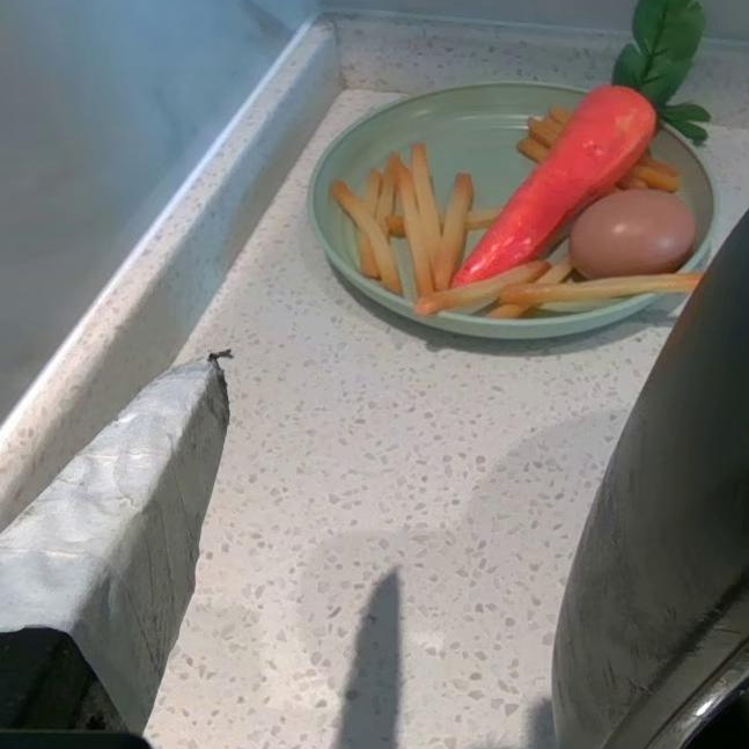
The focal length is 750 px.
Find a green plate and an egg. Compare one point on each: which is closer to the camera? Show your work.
Green plate: at (468, 120), depth ≈ 43.1 cm
Egg: at (632, 239), depth ≈ 32.9 cm
Comparison: 32.9 < 43.1
Closer: egg
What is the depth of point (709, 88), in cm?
43.6
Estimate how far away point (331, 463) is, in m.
0.299
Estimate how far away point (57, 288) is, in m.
0.275
